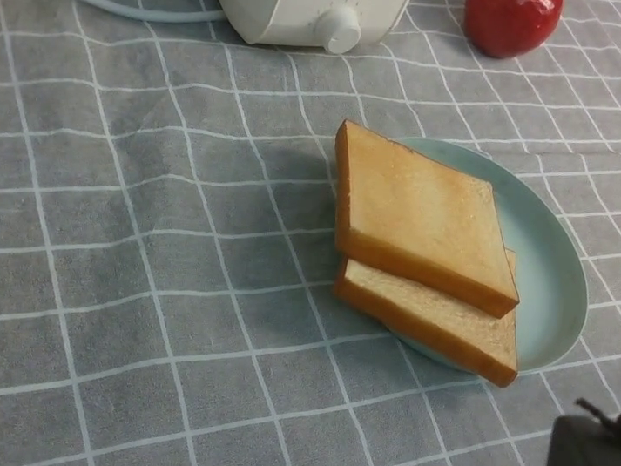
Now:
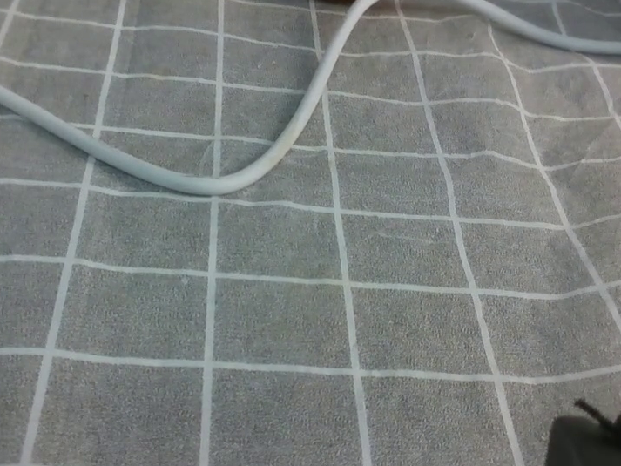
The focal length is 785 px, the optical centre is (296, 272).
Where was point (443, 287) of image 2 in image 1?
[25, 247]
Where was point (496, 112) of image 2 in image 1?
[72, 91]
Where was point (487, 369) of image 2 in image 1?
[54, 306]
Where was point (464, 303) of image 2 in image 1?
[40, 258]
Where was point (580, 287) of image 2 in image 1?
[125, 237]
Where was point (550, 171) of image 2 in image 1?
[115, 139]
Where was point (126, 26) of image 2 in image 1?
out of view
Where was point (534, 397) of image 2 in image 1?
[86, 320]
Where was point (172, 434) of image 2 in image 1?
out of view
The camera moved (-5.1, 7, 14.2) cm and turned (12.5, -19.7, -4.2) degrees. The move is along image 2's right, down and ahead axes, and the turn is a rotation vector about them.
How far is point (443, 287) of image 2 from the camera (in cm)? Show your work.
In image 1: (25, 247)
Lens distortion: small
Corrected for the turn = (25, 247) rotated by (-12.5, 19.7, 4.2) degrees = (300, 409)
Parallax in x = 300 - 443 = -143 px
Pixels from centre = 300 - 296 = 4 px
Depth = (focal length * move right - pixels from centre * move ahead) / parallax = (785 * (-5.1) - 4 * 14.2) / (-143) = (-4003.5 - 56.8) / (-143) = -4060.3 / (-143) = 28.4 cm
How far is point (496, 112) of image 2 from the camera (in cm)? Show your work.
In image 1: (72, 91)
Lens distortion: small
Corrected for the turn = (72, 91) rotated by (-12.5, 19.7, 4.2) degrees = (358, 265)
Parallax in y = 265 - 112 = 153 px
Pixels from centre = 265 - 272 = -7 px
Depth = (focal length * move down - pixels from centre * move ahead) / parallax = (785 * 7 - (-7) * 14.2) / 153 = (5495 - (-99.4)) / 153 = 5594.4 / 153 = 36.6 cm
